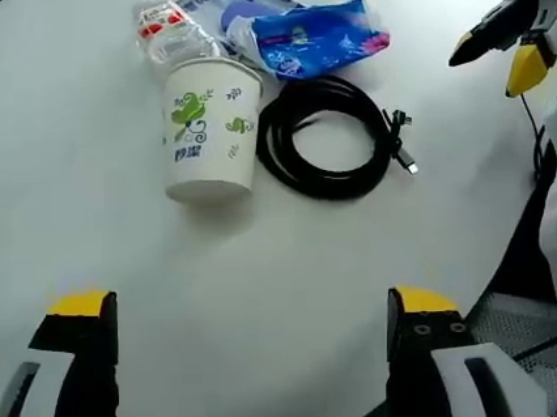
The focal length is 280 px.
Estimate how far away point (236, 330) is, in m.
0.155
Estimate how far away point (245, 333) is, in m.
0.154
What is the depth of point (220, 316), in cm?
15.9
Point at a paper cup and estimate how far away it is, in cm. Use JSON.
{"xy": [211, 106], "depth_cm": 15.5}
